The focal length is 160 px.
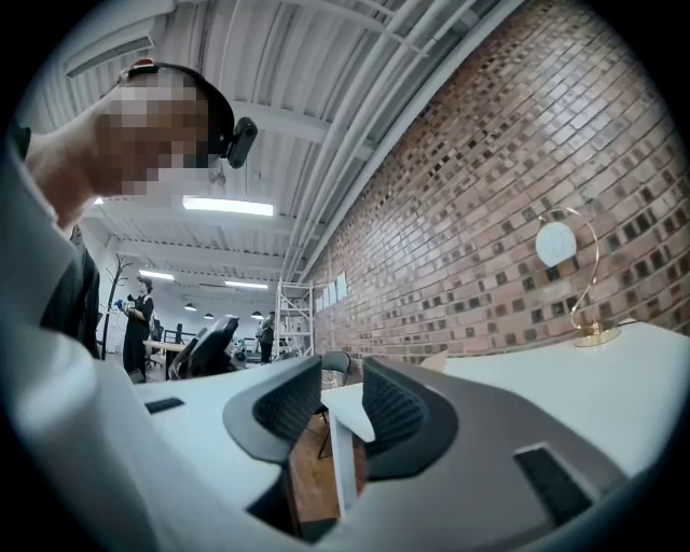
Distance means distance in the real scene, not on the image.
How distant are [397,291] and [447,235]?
48.3 cm

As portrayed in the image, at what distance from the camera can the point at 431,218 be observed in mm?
852

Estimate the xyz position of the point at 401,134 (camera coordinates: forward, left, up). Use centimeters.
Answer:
(108.5, -49.4, 119.5)

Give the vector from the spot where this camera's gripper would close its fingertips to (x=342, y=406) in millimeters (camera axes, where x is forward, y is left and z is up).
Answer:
(224, -4, -268)

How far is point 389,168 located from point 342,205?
101.3 cm

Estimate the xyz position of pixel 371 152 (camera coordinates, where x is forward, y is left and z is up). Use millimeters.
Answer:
(1512, -304, 1328)

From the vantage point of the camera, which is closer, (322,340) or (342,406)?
(342,406)

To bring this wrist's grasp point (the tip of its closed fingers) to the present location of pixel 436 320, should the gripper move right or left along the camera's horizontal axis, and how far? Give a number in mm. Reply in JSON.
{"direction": "right", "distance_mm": 494}

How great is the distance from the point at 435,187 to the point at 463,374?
95.7 cm

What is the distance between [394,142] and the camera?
1.171m

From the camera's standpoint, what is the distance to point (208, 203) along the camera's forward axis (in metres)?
1.542

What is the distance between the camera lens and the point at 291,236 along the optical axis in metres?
2.675

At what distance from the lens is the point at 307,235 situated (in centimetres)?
268.1

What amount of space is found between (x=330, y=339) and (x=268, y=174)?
7.904 feet

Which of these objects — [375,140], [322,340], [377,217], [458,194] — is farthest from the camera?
[322,340]

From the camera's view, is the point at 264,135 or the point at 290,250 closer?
the point at 264,135

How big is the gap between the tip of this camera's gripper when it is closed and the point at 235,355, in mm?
201

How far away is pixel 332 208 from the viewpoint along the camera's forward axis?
8.622 ft

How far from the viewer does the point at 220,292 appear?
4075mm

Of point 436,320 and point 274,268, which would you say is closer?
point 436,320

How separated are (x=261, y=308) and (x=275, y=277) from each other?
0.985 metres

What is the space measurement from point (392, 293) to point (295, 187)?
2106mm

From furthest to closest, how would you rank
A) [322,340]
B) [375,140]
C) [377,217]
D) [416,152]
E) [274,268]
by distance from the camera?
1. [274,268]
2. [322,340]
3. [375,140]
4. [377,217]
5. [416,152]

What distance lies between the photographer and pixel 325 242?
8.687 feet

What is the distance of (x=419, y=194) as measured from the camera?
0.937 meters

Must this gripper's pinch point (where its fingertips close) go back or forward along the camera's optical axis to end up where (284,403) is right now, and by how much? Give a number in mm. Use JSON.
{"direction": "back", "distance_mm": 41}

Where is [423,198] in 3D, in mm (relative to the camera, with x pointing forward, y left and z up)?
(912, -502, 478)
